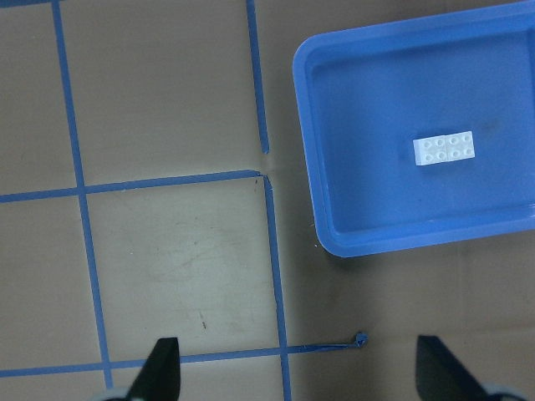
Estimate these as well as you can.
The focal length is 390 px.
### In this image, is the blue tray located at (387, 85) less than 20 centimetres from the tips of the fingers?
no

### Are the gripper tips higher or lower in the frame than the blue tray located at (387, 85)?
lower

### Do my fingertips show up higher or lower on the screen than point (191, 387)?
higher

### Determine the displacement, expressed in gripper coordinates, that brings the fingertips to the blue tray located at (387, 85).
right by 13.5 centimetres, up by 16.8 centimetres, forward by 34.2 centimetres

